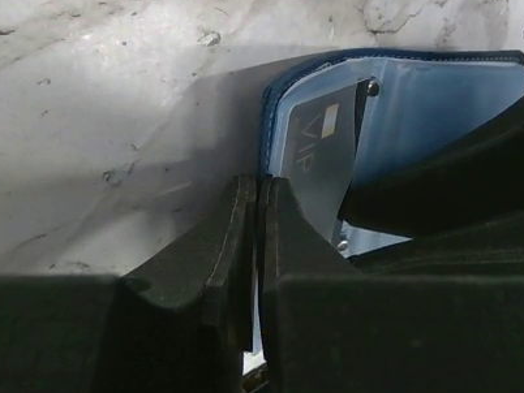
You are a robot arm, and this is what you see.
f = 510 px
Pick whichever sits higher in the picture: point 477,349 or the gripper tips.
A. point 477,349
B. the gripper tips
B
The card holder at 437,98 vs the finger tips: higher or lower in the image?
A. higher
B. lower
A
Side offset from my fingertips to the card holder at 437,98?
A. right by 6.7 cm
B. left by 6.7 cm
A
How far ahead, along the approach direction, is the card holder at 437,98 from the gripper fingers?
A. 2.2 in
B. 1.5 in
A
